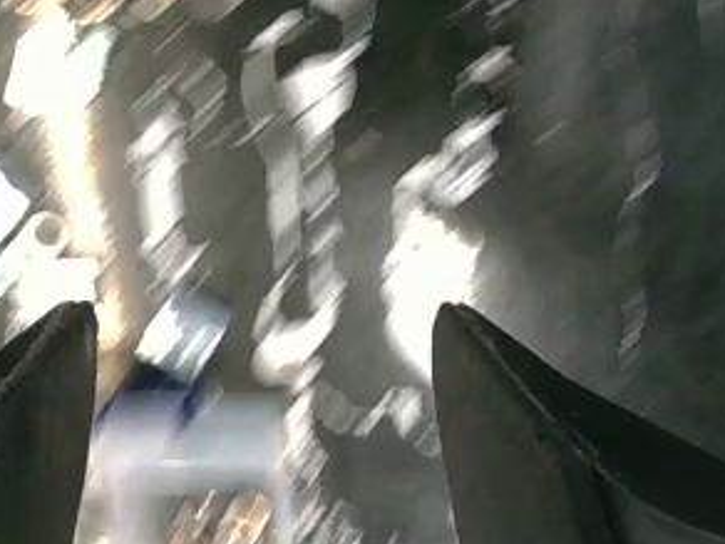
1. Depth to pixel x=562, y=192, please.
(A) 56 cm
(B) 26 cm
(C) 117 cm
B
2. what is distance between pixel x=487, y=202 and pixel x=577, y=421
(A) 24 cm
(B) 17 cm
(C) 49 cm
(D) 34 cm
B
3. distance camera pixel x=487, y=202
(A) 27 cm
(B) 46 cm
A
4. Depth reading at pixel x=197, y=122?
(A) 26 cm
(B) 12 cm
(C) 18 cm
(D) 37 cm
A
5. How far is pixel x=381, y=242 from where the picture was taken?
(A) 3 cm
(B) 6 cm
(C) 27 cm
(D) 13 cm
C
